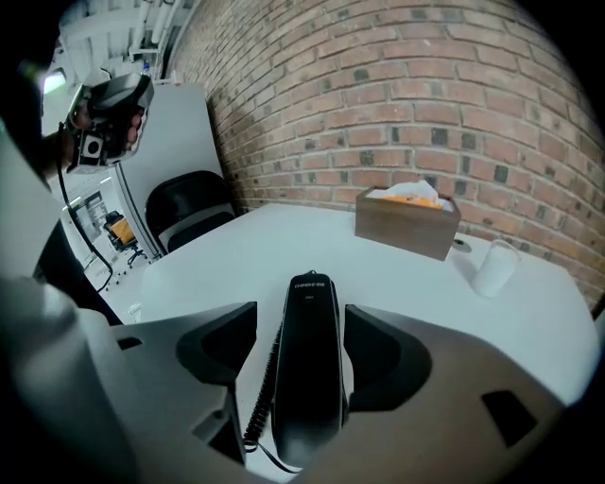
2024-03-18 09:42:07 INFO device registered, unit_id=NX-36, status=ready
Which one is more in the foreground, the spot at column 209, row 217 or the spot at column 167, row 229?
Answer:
the spot at column 167, row 229
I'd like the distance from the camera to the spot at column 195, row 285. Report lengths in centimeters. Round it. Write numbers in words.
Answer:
twenty-six centimetres
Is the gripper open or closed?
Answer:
The gripper is open, with its two jaws on either side of a black handset.
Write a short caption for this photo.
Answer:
A gripper reaches for a black handset beside a brick wall.
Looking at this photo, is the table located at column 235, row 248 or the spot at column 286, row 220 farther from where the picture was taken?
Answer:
the spot at column 286, row 220
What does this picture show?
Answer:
A fisheye view of a gripper around a black phone handset at a white table, with a brown box and a white cup near a brick wall.
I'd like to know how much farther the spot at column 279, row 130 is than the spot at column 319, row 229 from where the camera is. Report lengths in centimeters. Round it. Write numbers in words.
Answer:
eight centimetres
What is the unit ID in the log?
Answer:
NX-36
